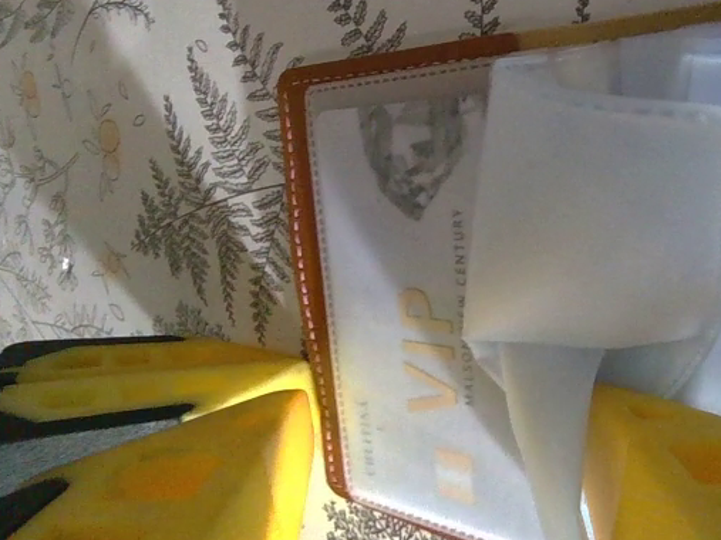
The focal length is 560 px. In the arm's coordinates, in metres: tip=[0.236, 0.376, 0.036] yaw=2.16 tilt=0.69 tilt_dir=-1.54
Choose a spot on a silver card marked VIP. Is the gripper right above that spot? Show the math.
Silver card marked VIP: at (407, 350)
Going straight down, the gripper lands at: (488, 386)
Offset right in the picture ≈ -0.019 m
Offset up in the picture ≈ 0.004 m
Picture right, in the arm's axes = (cos(yaw), sin(yaw)) = (cos(2.16), sin(2.16)) = (-0.556, 0.831)
Picture up, in the arm's axes = (-sin(yaw), cos(yaw)) = (-0.831, -0.556)
Move = offset right × picture right + offset up × picture up = -0.019 × (-0.556, 0.831) + 0.004 × (-0.831, -0.556) = (0.007, -0.018) m
Target = tip + move = (0.236, 0.376) + (0.007, -0.018) = (0.243, 0.358) m
Length of the move = √(0.007² + (-0.018)²) = 0.019 m
Lined up (within 0.02 m)? 0.019 < 0.02, so yes
